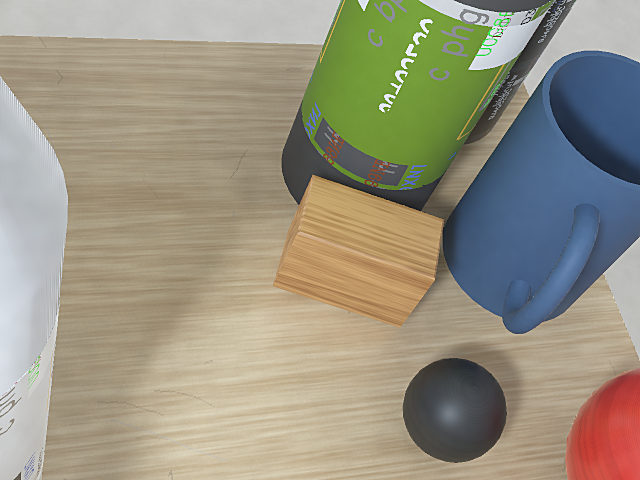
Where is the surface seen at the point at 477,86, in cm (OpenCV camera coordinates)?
(6.2, -6.0, 37.7)

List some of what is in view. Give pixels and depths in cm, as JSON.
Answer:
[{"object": "block", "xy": [359, 252], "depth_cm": 39.8}]

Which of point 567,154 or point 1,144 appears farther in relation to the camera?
point 567,154

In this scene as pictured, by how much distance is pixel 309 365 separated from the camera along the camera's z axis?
1.362 ft

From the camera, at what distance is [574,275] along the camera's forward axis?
0.37 metres

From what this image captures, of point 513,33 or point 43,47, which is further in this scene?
point 43,47

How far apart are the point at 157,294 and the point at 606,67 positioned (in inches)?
8.59

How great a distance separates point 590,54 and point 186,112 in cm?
19.3

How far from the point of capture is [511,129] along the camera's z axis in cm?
41.4

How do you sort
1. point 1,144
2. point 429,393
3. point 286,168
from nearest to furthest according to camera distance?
point 1,144 → point 429,393 → point 286,168

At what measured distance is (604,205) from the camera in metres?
0.38

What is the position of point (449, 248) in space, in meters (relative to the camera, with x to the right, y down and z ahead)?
(0.063, 0.004, 0.462)

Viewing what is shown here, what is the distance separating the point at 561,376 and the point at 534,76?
1.25 m

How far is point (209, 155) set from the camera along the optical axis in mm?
462

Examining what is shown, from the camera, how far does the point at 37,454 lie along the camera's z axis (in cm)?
28.9

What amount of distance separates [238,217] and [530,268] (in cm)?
13.5

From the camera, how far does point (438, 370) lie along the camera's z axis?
1.274ft

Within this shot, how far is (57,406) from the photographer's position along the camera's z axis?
0.38m
